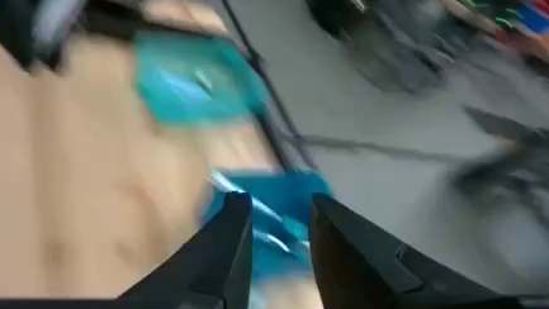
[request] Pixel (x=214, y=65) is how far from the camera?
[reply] 71.0 centimeters
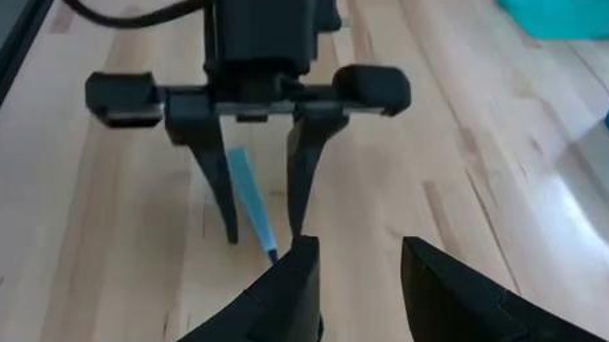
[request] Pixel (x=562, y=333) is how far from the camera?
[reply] 5.7 centimeters
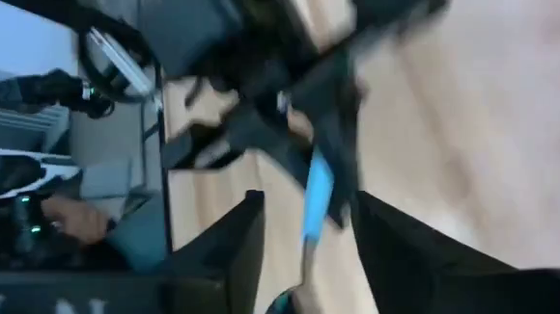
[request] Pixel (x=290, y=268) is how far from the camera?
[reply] 31.1 centimeters
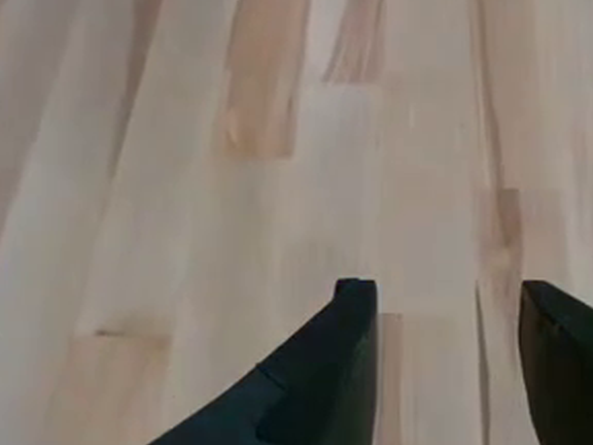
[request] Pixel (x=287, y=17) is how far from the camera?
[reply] 38.7 centimeters
